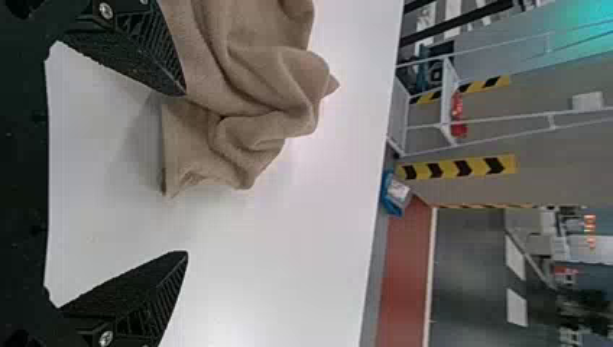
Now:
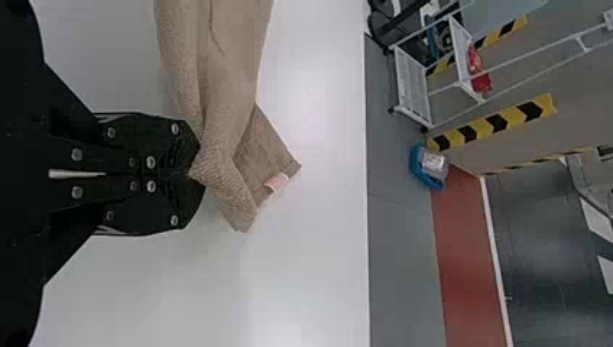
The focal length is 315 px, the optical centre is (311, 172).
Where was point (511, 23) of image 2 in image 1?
[495, 78]
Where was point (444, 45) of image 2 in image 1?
[432, 79]
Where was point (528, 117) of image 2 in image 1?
[490, 171]
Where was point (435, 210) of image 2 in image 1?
[389, 235]
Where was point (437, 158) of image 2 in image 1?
[402, 187]
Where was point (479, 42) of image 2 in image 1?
[464, 87]
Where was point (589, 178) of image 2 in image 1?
[518, 221]
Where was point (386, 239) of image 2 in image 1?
hidden
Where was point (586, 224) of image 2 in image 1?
[504, 261]
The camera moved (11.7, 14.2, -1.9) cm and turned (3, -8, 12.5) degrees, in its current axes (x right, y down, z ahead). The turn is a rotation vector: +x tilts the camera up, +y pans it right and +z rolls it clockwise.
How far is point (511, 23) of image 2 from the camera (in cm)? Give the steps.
Same point in image 1: (495, 78)
Lens distortion: small
With the camera's turn undone = (495, 78) rotated by (-3, 8, -12.5) degrees = (529, 43)
Shift in y = 43 - 23 = 20 px
Pixels from centre = 43 - 172 = -129 px
Depth = (focal length * move down - pixels from centre * move ahead) / shift = (315 * 14.2 - (-129) * (-1.9)) / 20 = (4473 - 245.1) / 20 = 4227.9 / 20 = 211.4 cm
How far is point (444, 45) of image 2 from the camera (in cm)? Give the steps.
Same point in image 1: (432, 79)
Lens distortion: small
With the camera's turn undone = (432, 79) rotated by (-3, 8, -12.5) degrees = (460, 62)
Shift in y = 62 - 45 = 17 px
Pixels from centre = 62 - 172 = -110 px
Depth = (focal length * move down - pixels from centre * move ahead) / shift = (315 * 14.2 - (-110) * (-1.9)) / 17 = (4473 - 209) / 17 = 4264 / 17 = 250.8 cm
